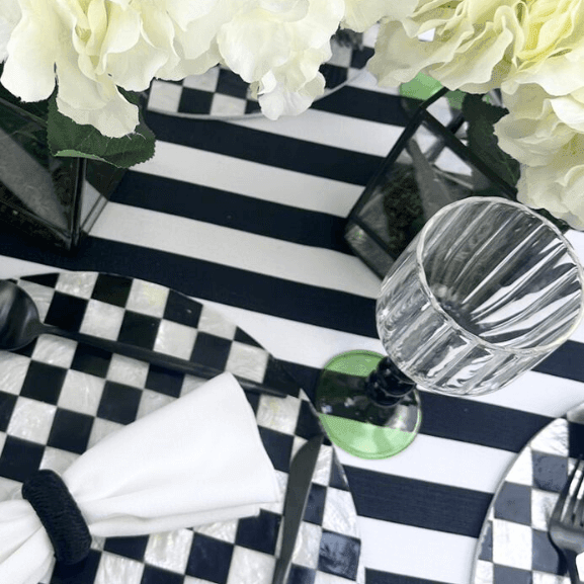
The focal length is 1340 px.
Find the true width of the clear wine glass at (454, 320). 8.4 centimeters
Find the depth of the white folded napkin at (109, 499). 64.3 centimeters
